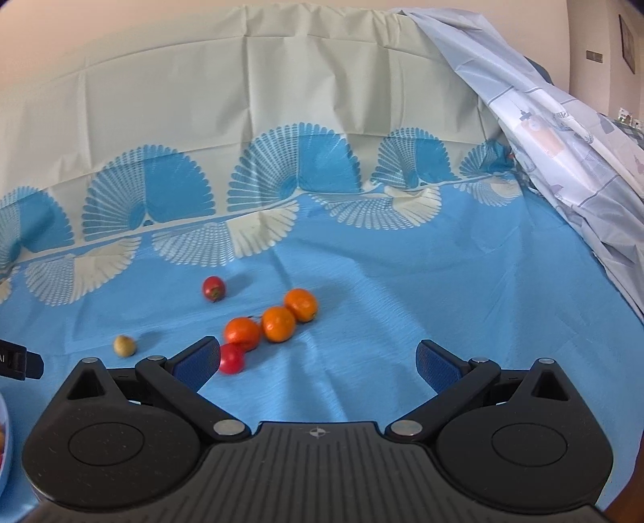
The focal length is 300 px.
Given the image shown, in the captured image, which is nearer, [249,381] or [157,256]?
[249,381]

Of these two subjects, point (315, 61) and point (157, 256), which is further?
point (315, 61)

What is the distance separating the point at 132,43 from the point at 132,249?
0.39 meters

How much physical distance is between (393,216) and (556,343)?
32.9 cm

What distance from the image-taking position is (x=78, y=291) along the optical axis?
359 mm

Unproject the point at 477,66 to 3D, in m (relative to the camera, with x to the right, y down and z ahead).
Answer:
(0.369, -0.471, 0.508)

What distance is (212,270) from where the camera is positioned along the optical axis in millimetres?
398

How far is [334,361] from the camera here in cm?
27.6

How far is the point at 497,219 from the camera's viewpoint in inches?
19.37

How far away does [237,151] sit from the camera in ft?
1.63

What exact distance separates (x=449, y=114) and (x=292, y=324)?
2.109ft

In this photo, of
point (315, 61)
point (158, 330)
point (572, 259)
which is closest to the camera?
point (158, 330)

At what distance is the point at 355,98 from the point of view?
51.8cm

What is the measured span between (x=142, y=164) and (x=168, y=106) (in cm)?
11.2

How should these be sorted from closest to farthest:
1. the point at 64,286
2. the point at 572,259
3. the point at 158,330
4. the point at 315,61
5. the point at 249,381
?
the point at 249,381, the point at 158,330, the point at 64,286, the point at 572,259, the point at 315,61

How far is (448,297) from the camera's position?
33.9cm

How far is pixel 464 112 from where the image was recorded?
631 mm

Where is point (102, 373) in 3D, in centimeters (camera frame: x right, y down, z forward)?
(-6.6, 3.2, 7.1)

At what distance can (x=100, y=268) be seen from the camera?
0.40 metres

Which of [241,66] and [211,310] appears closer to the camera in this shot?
[211,310]

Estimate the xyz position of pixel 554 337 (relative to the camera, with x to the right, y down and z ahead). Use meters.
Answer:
(0.276, 0.079, 0.268)

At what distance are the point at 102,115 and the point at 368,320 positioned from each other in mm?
550

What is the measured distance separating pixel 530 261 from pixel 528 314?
0.416ft
